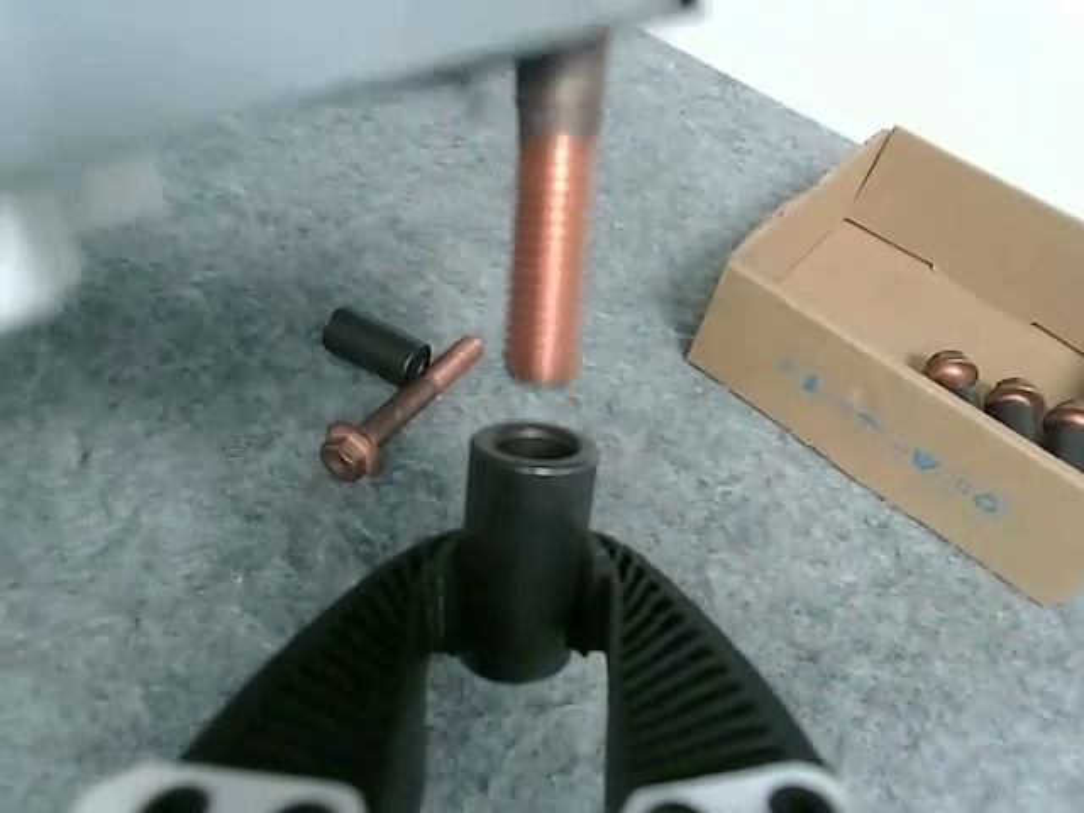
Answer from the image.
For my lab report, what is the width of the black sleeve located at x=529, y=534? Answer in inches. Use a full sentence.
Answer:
The width of the black sleeve located at x=529, y=534 is 0.6 inches.
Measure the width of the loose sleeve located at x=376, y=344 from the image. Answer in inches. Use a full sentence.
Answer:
The true width of the loose sleeve located at x=376, y=344 is 0.7 inches.
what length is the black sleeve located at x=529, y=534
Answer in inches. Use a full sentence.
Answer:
At full length, the black sleeve located at x=529, y=534 measures close to 1.5 inches.
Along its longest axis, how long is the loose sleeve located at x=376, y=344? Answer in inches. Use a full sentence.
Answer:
In real life, the loose sleeve located at x=376, y=344 is about 1.5 inches long.
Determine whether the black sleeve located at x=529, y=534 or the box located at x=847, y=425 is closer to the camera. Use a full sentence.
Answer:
Measured from the camera, the closer of the black sleeve located at x=529, y=534 and the box located at x=847, y=425 is the black sleeve.
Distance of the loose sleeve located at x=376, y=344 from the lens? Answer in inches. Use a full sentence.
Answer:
The loose sleeve located at x=376, y=344 has a depth from the camera of 10.3 inches.
